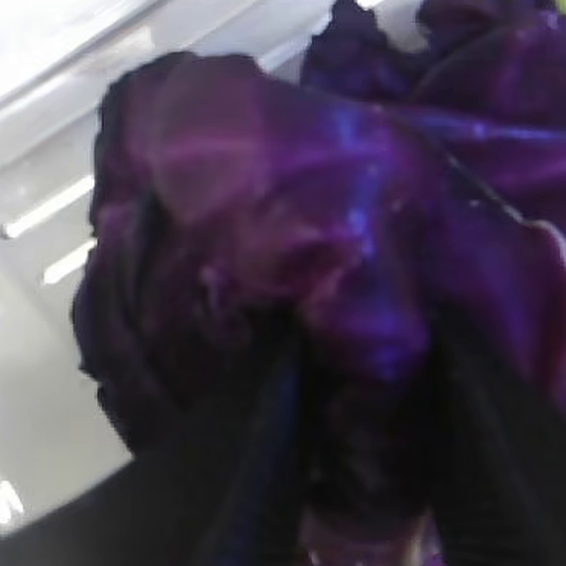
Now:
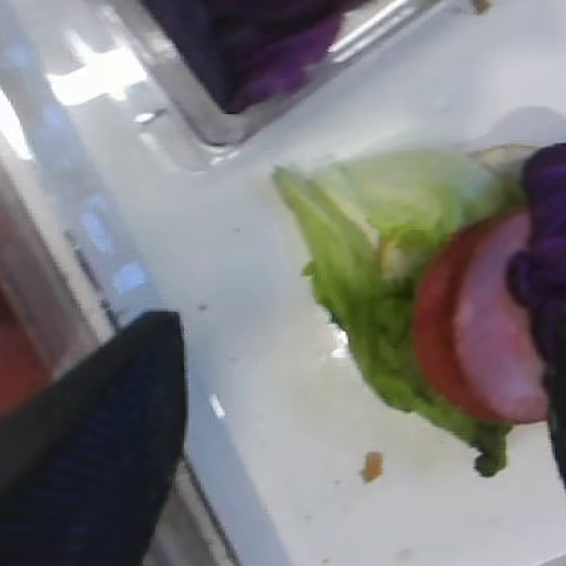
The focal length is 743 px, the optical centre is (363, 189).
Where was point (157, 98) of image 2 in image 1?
out of view
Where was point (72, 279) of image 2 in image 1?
out of view
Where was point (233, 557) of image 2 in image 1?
out of view
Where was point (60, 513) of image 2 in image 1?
on the gripper
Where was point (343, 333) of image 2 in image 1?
out of view
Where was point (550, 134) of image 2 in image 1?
out of view
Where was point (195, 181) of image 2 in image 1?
out of view
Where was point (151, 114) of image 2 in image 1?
out of view
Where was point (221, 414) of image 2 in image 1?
out of view
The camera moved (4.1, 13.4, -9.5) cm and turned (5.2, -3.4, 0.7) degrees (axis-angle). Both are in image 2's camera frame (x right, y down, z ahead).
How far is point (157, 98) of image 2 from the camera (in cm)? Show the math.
Same point in image 1: out of view, so can't triangulate
Depth by eye ≈ 24.7 cm
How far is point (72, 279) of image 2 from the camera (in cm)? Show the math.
Same point in image 1: out of view, so can't triangulate
Depth by eye ≈ 23.1 cm
